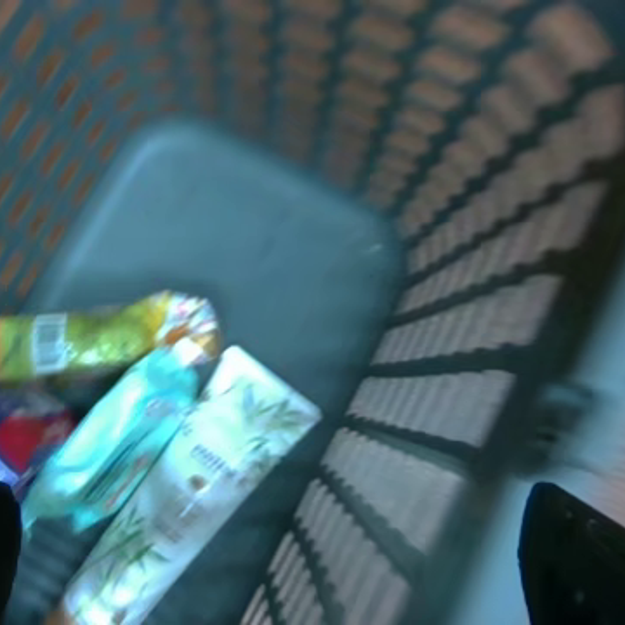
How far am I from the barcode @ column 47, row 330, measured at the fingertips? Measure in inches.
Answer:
Something like 11.2 in.
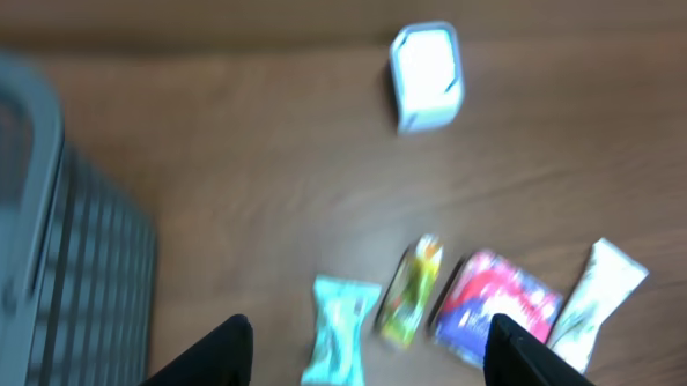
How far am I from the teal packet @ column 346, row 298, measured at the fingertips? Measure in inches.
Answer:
Something like 15.5 in.
